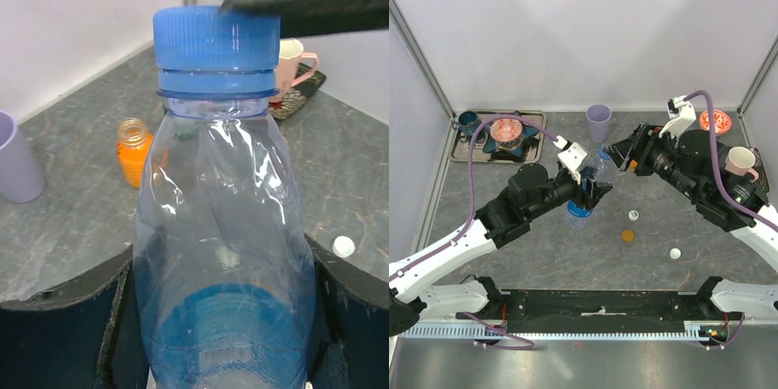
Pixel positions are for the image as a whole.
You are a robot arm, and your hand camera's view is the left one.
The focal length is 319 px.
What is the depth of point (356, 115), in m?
0.67
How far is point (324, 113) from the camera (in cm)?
66.1
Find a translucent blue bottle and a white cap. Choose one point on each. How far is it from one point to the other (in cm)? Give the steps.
Translucent blue bottle: at (219, 211), depth ≈ 8.5 cm
White cap: at (343, 245), depth ≈ 48.5 cm
Difference across the image ≈ 18.9 cm
Depth difference = 48.5 - 8.5 = 40.0 cm
Total distance = √(difference across the image² + depth difference²) = √(18.9² + 40.0²) = 44.2 cm
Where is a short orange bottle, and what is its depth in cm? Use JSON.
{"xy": [134, 150], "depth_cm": 45.9}
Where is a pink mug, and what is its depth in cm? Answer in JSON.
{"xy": [296, 60], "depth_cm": 56.7}
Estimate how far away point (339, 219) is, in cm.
52.5
